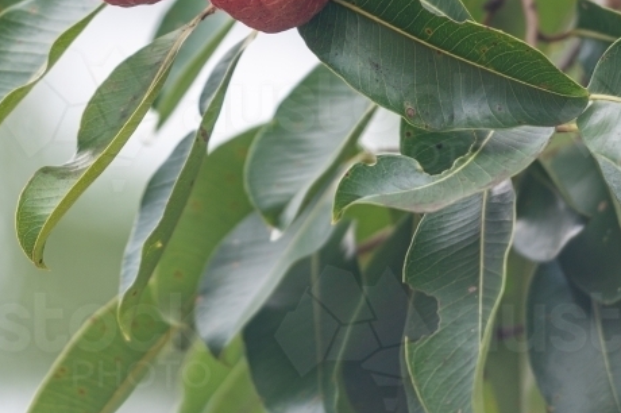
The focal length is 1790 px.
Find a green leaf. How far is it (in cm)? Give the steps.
Position in the image: (170, 192)
Endpoints: (122, 329), (249, 35)
Span in the image = sqrt((249 - 122)**2 + (329 - 35)**2) = 320 px
Physical span ~ 12.6 cm
Distance = focal length * physical span / span in the image = 1790 * 12.6 / 320 = 70.5 cm
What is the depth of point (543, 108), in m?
0.631
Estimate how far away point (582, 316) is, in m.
0.782
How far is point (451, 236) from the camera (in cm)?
69.4
